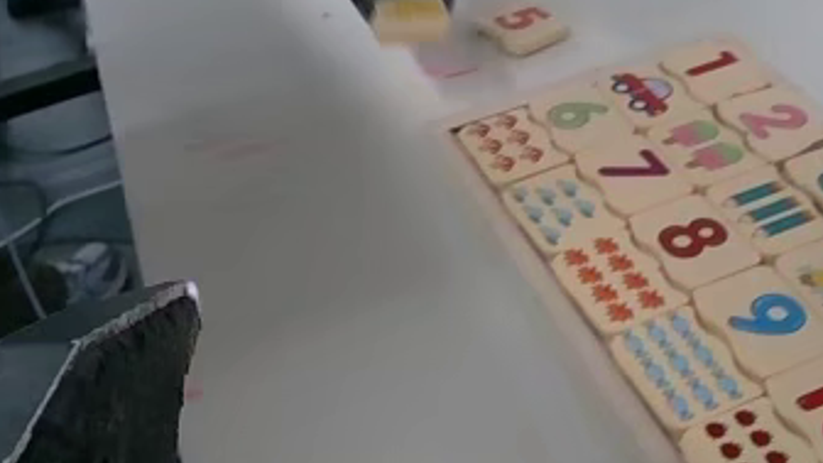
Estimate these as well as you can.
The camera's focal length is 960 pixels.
To be horizontally centred in the photo, the tile would need to move left.
The answer for where the puzzle board located at x=696, y=221 is vertically in the image relative to the tile is up.
To be in the horizontal centre of the wrist-camera image, the puzzle board located at x=696, y=221 would need to be nudged to the left.
